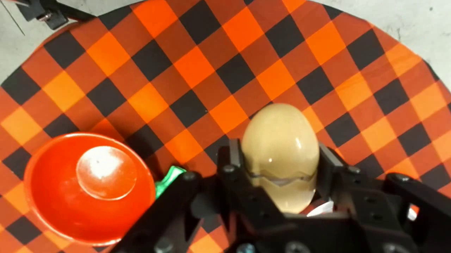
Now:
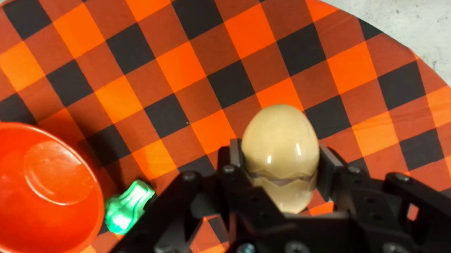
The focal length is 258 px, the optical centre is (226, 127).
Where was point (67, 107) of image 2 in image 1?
[106, 117]
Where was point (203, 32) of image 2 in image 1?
[207, 36]
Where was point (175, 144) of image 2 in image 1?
[199, 130]
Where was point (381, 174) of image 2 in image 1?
[364, 122]
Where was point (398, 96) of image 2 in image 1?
[365, 58]
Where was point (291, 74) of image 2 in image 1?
[280, 56]
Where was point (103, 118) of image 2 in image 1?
[137, 120]
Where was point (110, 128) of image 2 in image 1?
[144, 127]
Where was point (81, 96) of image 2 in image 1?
[117, 106]
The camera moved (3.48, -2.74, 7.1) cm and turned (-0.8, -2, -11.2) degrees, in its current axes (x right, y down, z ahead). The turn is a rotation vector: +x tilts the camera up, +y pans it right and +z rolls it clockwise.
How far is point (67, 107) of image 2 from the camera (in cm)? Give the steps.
Match in image 1: (106, 117)
Lens distortion: small
Without the rotation = (106, 117) rotated by (0.8, 2, 11.2) degrees = (121, 92)
Shift in x = 121 - 67 = 54 px
Pixels from centre = 121 - 226 = -105 px
Depth = (focal length * move right - pixels from centre * move ahead) / shift = (258 * 3.48 - (-105) * 7.1) / 54 = (897.84 - (-745.5)) / 54 = 1643.34 / 54 = 30.4 cm
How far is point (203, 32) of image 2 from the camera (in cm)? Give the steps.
Match in image 1: (207, 36)
Lens distortion: small
Without the rotation = (207, 36) rotated by (0.8, 2, 11.2) degrees = (234, 31)
Shift in x = 234 - 203 = 31 px
Pixels from centre = 234 - 226 = 8 px
Depth = (focal length * move right - pixels from centre * move ahead) / shift = (258 * 3.48 - 8 * 7.1) / 31 = (897.84 - 56.8) / 31 = 841.04 / 31 = 27.1 cm
